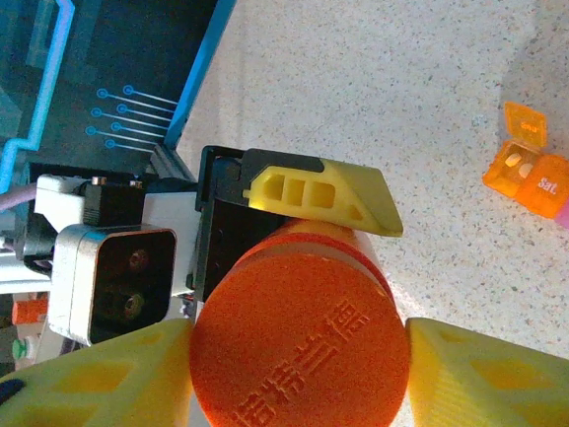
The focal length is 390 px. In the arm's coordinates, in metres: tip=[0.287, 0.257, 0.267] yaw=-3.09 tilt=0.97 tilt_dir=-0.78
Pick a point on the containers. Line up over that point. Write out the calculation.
Containers: pixel (548, 185)
Spot straight below the gripper: (299, 337)
Offset right in the image ≈ 0.012 m
Offset up in the image ≈ 0.071 m
Image right, in the arm's axes = (cos(yaw), sin(yaw)) = (cos(-3.09), sin(-3.09)) = (-0.999, -0.052)
Image up, in the arm's axes = (-sin(yaw), cos(yaw)) = (0.052, -0.999)
Move = offset right · image right + offset up · image up = 0.012 · (-0.999, -0.052) + 0.071 · (0.052, -0.999) = (-0.008, -0.072) m
Target = tip + move = (0.287, 0.257) + (-0.008, -0.072) = (0.279, 0.185) m
Length of the move = √((-0.008)² + (-0.072)²) = 0.072 m
Lined up to begin with (within 0.02 m)? 0.072 ≥ 0.02, so no
